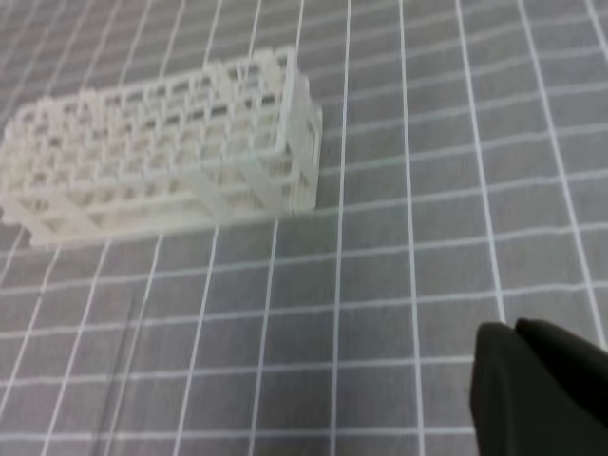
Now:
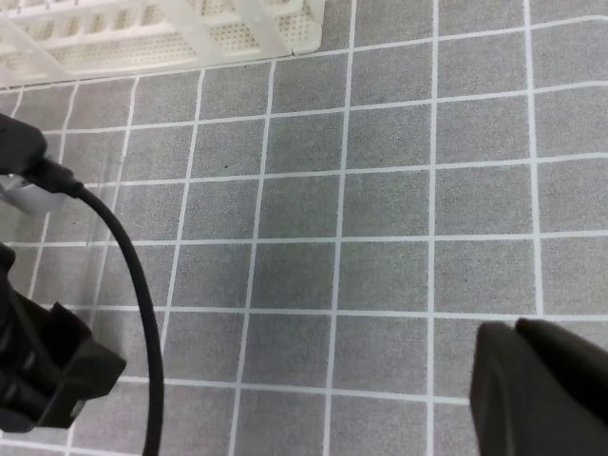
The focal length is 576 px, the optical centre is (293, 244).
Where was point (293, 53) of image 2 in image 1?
[293, 212]
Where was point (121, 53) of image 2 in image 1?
[149, 216]
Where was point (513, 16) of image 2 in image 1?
[471, 181]
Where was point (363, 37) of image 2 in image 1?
[350, 200]
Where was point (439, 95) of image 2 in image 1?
[415, 242]
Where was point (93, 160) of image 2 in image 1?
[118, 304]
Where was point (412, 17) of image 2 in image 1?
[390, 183]
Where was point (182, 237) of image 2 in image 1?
[194, 367]
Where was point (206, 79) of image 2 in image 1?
[220, 234]
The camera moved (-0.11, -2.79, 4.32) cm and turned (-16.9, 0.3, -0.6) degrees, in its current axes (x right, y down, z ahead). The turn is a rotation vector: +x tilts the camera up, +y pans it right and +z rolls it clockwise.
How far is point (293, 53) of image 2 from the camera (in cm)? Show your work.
Same point in image 1: (293, 212)
Lens distortion: small
Without the rotation = (293, 212) rotated by (16.9, -0.3, 0.6) degrees = (291, 33)
Disparity in y = 33 - 53 = -20 px
Pixels from centre = 33 - 244 = -211 px
Depth = (focal length × move down - pixels from centre × move ahead) / disparity = (576 × (-2.79) - (-211) × 4.32) / (-20) = (-1607.04 - (-911.52)) / (-20) = -695.52 / (-20) = 34.8 cm
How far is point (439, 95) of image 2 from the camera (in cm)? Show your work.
Same point in image 1: (415, 242)
Lens distortion: small
Without the rotation = (415, 242) rotated by (16.9, -0.3, 0.6) degrees = (418, 68)
Disparity in y = 68 - 95 = -27 px
Pixels from centre = 68 - 244 = -176 px
Depth = (focal length × move down - pixels from centre × move ahead) / disparity = (576 × (-2.79) - (-176) × 4.32) / (-27) = (-1607.04 - (-760.32)) / (-27) = -846.72 / (-27) = 31.4 cm
